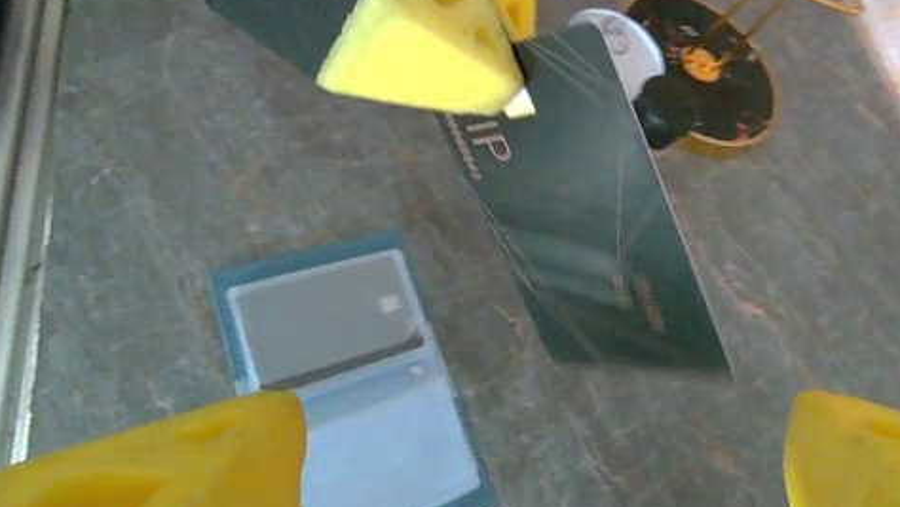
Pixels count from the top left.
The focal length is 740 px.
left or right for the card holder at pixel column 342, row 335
Left
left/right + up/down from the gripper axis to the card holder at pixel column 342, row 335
Left: 10.6 cm; down: 18.1 cm
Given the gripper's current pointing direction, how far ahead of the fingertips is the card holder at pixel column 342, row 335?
Approximately 23.2 cm
